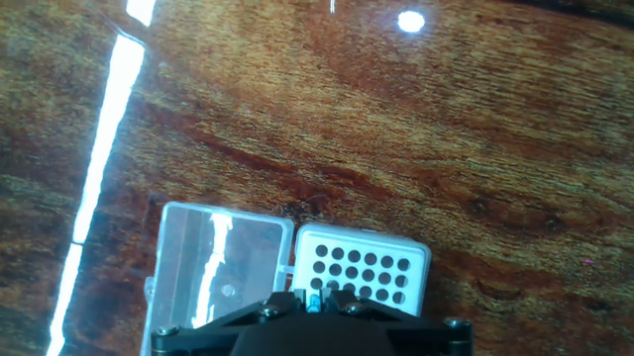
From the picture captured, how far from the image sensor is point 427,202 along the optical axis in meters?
0.340

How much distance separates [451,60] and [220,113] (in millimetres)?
180

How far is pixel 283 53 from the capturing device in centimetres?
34.3

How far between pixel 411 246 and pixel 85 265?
250 mm

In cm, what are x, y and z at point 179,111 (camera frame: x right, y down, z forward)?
(-10.8, -4.8, 34.4)

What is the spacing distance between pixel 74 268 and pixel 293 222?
0.172 metres

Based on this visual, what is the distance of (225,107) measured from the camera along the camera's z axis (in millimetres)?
343

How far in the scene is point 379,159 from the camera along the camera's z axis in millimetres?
341

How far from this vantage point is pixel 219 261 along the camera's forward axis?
1.124 ft

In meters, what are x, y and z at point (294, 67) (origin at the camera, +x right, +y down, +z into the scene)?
(-0.019, -0.081, 0.342)

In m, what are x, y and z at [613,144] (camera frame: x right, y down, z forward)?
(0.221, -0.022, 0.338)

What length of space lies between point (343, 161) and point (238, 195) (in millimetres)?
85

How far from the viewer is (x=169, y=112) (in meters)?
0.344

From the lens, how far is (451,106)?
340 mm

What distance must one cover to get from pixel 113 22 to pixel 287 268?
0.231 meters

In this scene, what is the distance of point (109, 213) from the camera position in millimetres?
345

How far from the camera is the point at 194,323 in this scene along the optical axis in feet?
1.124

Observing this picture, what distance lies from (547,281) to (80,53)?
395mm
